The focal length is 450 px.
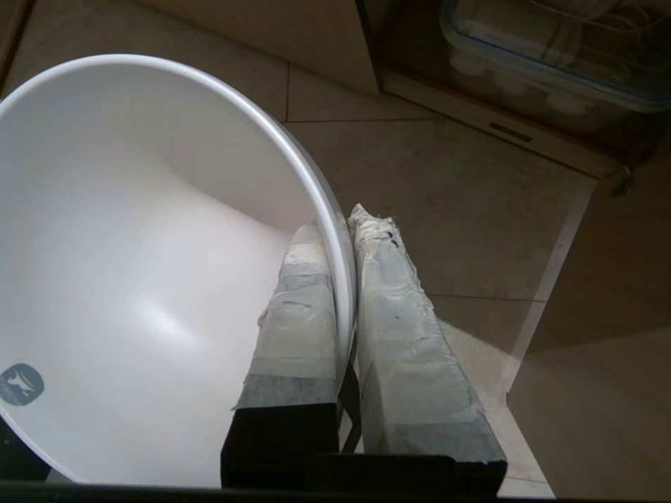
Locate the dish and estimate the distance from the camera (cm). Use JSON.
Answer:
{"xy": [121, 279], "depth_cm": 15.6}

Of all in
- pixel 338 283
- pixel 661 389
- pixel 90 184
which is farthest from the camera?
pixel 661 389

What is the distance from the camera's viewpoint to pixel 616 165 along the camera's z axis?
714 mm

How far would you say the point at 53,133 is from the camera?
12.1 cm

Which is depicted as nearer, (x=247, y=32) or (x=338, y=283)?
(x=338, y=283)

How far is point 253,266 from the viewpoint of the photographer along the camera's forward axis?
15.9cm

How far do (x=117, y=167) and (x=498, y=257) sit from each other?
0.808m

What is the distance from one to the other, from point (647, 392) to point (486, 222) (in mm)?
468

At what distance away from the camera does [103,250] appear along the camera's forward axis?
15.2 cm

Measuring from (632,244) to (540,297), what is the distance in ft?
0.955

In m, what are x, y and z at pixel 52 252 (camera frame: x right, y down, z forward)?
(-0.094, 0.000, 0.142)

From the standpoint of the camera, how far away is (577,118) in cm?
69.6

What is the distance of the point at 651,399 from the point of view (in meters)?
0.422

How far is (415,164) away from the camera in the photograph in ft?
2.891

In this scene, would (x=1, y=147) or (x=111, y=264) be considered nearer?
(x=1, y=147)

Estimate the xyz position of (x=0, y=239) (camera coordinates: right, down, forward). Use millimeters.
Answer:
(-102, -4, 129)

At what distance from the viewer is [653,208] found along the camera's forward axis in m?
0.551

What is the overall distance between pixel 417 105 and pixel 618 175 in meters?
0.357
